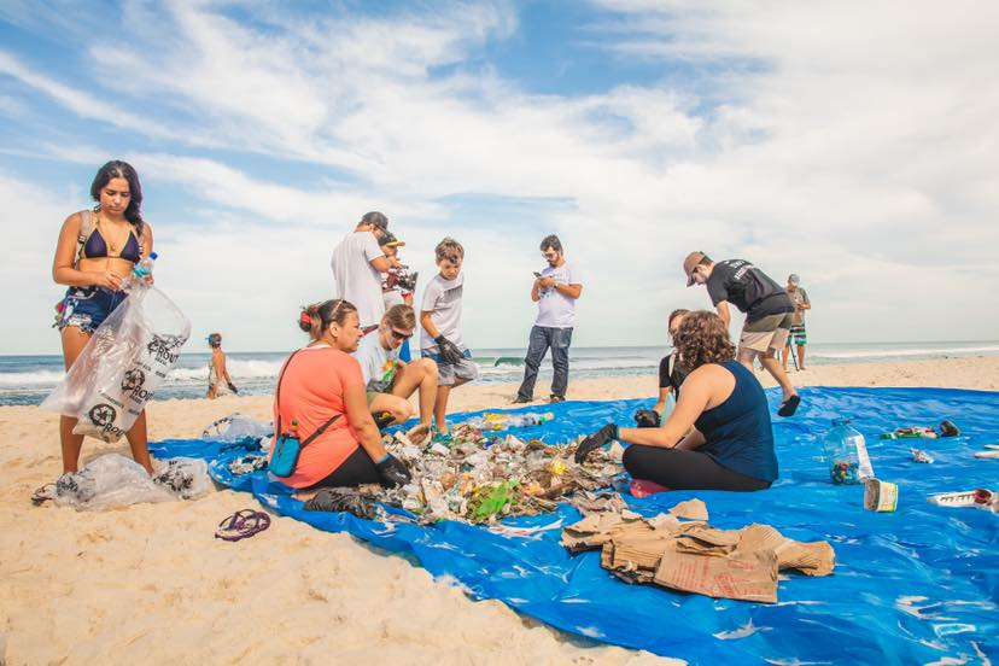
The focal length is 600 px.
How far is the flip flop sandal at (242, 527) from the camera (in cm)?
332.6
